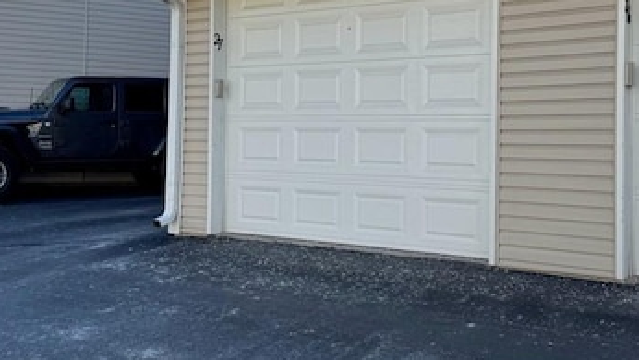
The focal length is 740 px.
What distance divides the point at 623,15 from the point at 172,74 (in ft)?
13.5

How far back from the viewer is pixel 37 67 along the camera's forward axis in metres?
12.4

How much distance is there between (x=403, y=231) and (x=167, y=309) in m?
2.07

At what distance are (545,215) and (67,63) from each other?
974cm

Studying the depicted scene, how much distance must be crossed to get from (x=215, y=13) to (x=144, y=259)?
2320mm

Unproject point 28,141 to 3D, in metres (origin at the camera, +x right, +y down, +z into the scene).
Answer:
(-3.95, -0.54, 10.08)

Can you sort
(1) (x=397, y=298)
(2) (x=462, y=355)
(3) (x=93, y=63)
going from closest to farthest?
(2) (x=462, y=355), (1) (x=397, y=298), (3) (x=93, y=63)

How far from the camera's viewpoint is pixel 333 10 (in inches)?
244

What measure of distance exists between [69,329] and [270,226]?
102 inches

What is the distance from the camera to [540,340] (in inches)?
154

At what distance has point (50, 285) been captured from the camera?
5467 millimetres

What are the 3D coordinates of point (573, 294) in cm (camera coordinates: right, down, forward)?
(161, 72, 470)

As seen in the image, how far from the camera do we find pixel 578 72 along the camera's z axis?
4.95 metres

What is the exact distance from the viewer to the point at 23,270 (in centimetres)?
597

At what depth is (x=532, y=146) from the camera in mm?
5195

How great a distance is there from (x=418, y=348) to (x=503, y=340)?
0.46 m

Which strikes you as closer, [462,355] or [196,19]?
[462,355]

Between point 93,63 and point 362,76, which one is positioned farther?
point 93,63

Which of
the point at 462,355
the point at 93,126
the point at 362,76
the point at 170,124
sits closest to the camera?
the point at 462,355

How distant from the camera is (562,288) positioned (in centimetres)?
484

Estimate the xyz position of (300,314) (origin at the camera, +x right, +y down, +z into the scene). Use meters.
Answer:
(-0.11, 0.81, 4.54)

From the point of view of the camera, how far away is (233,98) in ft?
22.5

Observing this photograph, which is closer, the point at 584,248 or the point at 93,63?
the point at 584,248
